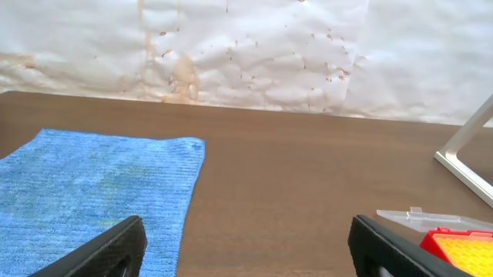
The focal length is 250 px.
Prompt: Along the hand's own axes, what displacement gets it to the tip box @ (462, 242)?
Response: 203 millimeters to the right, 118 millimeters down, 109 millimeters forward

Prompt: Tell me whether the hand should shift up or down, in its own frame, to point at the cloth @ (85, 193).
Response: down

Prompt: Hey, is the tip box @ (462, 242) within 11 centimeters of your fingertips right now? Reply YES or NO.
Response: NO

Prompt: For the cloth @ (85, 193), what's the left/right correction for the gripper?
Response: 217 millimeters to the left

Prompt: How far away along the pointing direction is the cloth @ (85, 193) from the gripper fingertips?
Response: about 176 millimeters

